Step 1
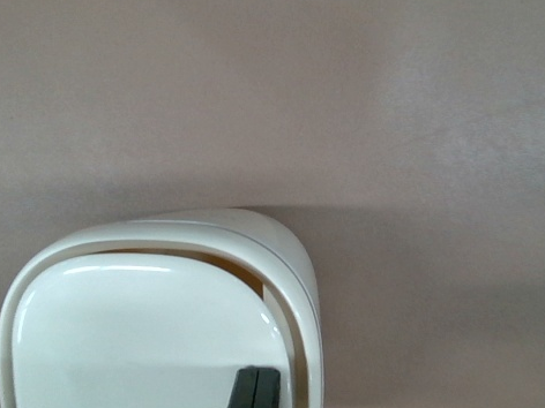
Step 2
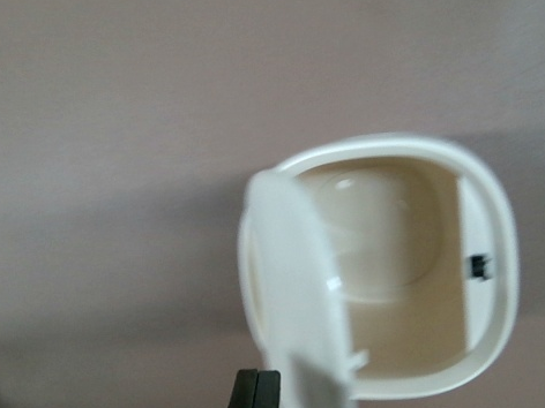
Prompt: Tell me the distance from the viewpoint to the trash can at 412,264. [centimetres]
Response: 33.3

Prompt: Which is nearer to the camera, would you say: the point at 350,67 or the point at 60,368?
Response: point at 350,67

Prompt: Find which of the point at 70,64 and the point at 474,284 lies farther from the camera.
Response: point at 70,64

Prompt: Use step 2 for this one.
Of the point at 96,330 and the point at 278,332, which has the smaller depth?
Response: point at 278,332

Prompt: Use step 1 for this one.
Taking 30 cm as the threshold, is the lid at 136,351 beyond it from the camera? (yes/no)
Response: No.

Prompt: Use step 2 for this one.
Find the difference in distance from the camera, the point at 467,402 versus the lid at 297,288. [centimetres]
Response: 16.3

